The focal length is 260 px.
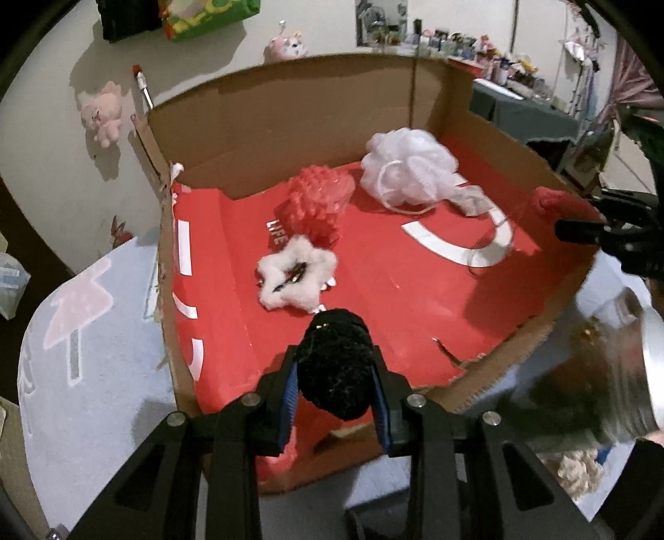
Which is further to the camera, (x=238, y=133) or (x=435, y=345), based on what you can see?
(x=238, y=133)

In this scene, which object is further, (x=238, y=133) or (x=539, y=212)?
(x=238, y=133)

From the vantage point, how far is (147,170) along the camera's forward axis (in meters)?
0.799

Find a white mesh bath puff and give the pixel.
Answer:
(408, 166)

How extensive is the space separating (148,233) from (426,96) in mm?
379

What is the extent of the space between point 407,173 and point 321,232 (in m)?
0.096

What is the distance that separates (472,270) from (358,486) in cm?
18.7

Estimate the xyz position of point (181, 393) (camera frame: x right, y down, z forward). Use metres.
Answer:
(-0.069, 0.048, 0.095)

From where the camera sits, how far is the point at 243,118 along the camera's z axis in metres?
0.188

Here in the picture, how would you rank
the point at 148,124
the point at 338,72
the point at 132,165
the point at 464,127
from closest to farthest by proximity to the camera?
the point at 148,124, the point at 338,72, the point at 464,127, the point at 132,165

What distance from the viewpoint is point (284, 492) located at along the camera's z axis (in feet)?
0.296

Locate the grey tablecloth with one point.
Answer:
(95, 374)

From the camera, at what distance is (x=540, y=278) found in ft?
0.615

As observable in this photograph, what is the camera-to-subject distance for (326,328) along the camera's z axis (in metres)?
0.106

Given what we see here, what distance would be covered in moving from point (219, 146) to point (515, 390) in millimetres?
325

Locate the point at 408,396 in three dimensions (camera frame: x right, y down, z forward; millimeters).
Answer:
(26, 37, 79)

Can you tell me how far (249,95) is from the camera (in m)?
0.172

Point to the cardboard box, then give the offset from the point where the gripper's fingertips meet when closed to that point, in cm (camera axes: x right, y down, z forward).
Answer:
[291, 121], offset (-4.1, -20.1, 8.1)

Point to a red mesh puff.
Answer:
(318,204)

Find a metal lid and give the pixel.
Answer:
[653,370]

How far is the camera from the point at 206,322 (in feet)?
0.492

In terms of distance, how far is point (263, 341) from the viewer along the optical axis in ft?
0.542

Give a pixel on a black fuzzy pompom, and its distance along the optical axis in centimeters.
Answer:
[335,365], 9.3 centimeters
